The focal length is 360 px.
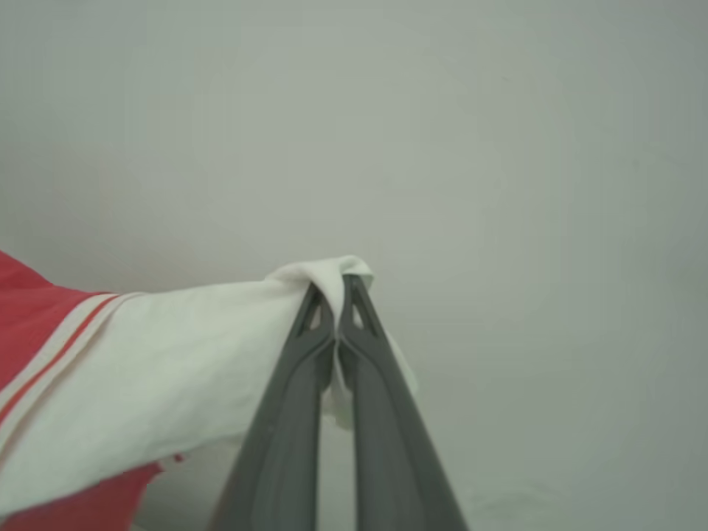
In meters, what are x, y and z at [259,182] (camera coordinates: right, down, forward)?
(-0.098, -0.086, 0.367)

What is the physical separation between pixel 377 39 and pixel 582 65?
183 millimetres

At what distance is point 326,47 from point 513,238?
258 millimetres

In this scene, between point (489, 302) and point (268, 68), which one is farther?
point (489, 302)

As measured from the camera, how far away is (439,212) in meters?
0.37

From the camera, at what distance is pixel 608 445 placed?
17.08 inches

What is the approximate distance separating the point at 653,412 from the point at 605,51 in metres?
0.39

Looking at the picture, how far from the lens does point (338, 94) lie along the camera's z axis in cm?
33.9

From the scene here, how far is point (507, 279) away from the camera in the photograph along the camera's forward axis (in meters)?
0.38

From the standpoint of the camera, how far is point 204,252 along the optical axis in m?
0.39

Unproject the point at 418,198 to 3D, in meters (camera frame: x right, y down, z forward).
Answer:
(0.064, -0.068, 0.364)

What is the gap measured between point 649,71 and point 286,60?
1.057 feet

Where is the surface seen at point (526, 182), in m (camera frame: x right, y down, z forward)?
(0.166, -0.080, 0.354)

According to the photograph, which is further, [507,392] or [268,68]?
[507,392]

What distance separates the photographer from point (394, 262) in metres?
0.38

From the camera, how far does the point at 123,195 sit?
1.239 feet

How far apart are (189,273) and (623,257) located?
1.511ft

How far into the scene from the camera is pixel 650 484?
1.474ft

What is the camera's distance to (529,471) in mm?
453

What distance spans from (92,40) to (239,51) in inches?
6.03
